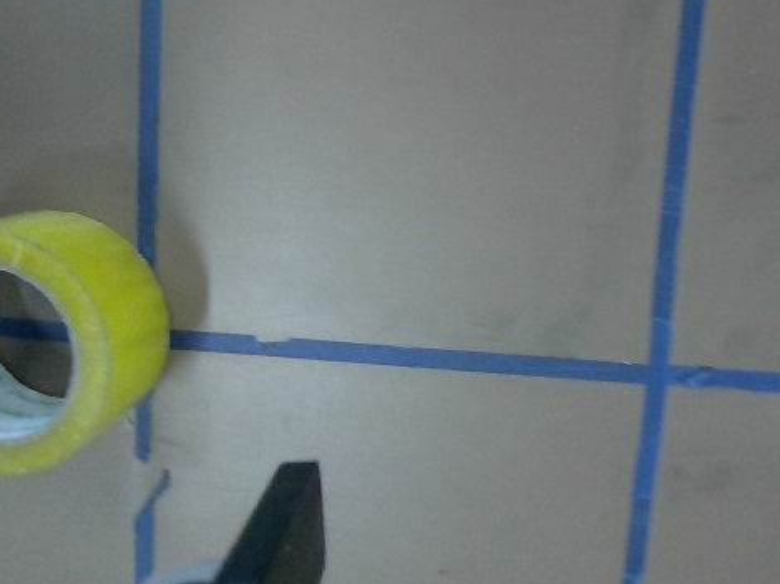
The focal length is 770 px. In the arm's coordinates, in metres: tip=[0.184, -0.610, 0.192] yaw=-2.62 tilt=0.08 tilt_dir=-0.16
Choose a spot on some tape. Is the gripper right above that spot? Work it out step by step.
Tape: pixel (17, 428)
Going straight down, the gripper lands at: (547, 292)
Offset right in the picture ≈ -0.243 m
Offset up in the picture ≈ -0.055 m
Picture right, in the arm's axes = (cos(yaw), sin(yaw)) = (cos(-2.62), sin(-2.62)) = (-0.867, -0.498)
Picture up, in the arm's axes = (-sin(yaw), cos(yaw)) = (0.498, -0.867)
Move = offset right × picture right + offset up × picture up = -0.243 × (-0.867, -0.498) + (-0.055) × (0.498, -0.867) = (0.183, 0.169) m
Target = tip + move = (0.184, -0.610) + (0.183, 0.169) = (0.367, -0.441) m
Distance to move = √(0.183² + 0.169²) = 0.249 m
Lined up (within 0.02 m)? 0.249 ≥ 0.02, so no
